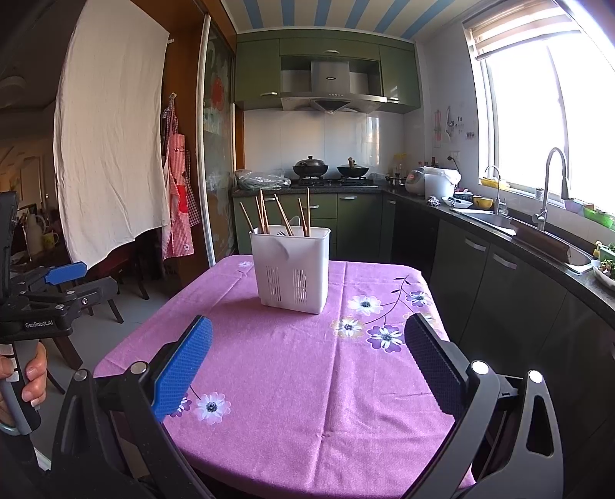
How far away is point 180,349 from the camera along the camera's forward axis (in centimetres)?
7.9

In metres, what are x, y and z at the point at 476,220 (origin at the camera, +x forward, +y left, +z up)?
(0.872, -0.783, 0.151)

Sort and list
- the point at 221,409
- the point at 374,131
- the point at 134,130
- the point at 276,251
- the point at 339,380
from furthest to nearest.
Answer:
the point at 374,131
the point at 134,130
the point at 276,251
the point at 339,380
the point at 221,409

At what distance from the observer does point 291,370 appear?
0.32 metres

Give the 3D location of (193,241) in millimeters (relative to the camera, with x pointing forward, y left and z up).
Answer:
(1420, 730, 78)

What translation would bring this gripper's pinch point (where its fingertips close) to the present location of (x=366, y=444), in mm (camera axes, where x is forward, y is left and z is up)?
(70, -69, -184)

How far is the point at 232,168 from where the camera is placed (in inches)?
78.16

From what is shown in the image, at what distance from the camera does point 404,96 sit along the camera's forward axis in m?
1.75

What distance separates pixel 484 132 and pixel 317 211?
1542 millimetres

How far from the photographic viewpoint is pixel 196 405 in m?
0.25

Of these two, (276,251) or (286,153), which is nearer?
(276,251)

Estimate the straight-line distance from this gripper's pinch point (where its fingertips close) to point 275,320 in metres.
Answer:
0.33

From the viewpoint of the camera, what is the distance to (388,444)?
0.640 ft

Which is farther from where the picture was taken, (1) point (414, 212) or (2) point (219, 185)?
(2) point (219, 185)

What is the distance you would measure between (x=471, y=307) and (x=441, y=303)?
10.84 inches

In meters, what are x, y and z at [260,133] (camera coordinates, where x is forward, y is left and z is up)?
(2.201, 0.474, 1.237)

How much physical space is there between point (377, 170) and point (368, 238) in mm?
851

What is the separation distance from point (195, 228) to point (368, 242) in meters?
1.46

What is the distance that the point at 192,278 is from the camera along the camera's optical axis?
1547 millimetres

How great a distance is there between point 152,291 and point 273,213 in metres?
1.36

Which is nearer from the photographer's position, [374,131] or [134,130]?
[134,130]

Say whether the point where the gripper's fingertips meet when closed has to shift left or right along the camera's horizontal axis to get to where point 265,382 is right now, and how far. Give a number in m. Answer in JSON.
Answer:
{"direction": "left", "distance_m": 0.059}

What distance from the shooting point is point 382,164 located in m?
2.37

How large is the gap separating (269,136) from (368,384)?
2416mm

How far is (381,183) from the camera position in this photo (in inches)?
86.80

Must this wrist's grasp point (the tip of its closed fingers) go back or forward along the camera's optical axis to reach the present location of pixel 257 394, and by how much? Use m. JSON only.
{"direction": "forward", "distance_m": 0.148}

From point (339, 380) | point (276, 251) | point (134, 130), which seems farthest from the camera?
point (134, 130)
